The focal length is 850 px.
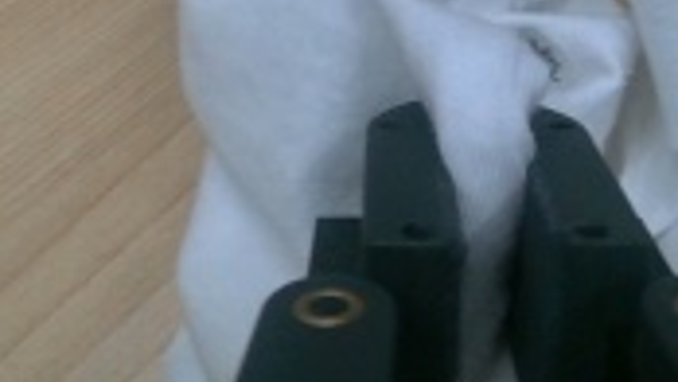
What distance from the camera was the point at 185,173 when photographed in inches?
6.24

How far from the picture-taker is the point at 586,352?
0.252 feet

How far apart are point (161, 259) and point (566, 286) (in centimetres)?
9.2

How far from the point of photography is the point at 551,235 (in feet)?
0.26

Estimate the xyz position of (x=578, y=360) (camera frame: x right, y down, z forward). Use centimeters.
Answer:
(2.2, 1.5, 7.7)

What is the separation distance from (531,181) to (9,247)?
10.7 centimetres

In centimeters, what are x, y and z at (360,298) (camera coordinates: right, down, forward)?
(0.2, 0.9, 7.3)

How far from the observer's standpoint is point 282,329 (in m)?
0.07

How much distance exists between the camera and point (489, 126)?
9.1 centimetres

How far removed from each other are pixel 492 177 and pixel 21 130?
0.11 metres

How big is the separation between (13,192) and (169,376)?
50 mm

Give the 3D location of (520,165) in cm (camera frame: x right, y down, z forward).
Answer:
(2.0, -0.3, 9.2)

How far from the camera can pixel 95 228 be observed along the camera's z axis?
0.16 m

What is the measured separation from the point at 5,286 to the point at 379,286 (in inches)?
3.97

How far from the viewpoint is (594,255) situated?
7.6 cm

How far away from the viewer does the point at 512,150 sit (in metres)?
0.09

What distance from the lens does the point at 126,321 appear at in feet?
0.49

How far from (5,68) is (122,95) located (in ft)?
0.09
